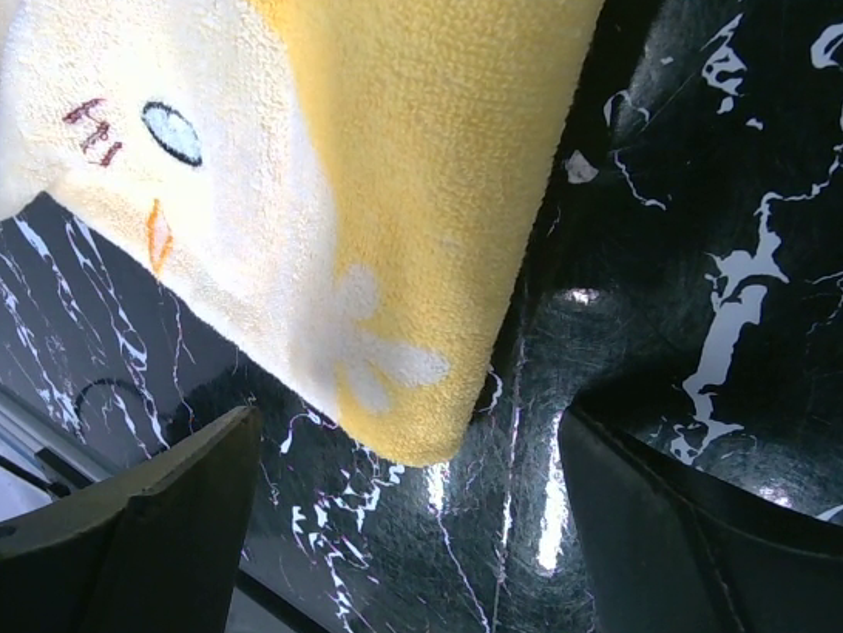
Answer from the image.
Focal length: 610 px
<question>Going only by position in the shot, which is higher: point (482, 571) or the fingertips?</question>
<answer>the fingertips</answer>
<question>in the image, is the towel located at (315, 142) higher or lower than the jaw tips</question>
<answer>higher</answer>
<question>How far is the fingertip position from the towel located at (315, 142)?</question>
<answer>about 6.8 cm</answer>
